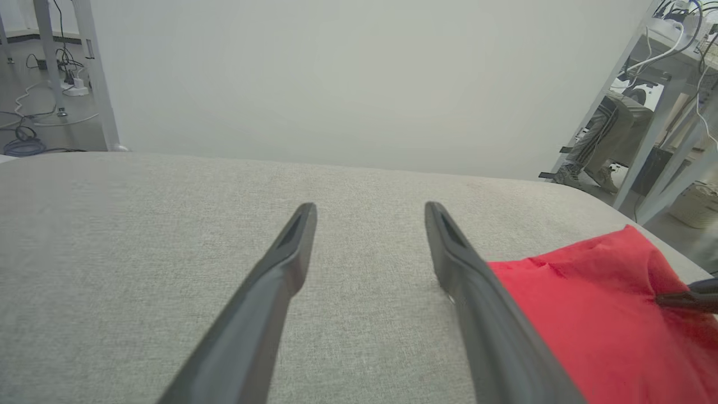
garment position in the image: <589, 313>
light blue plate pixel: light blue plate not found
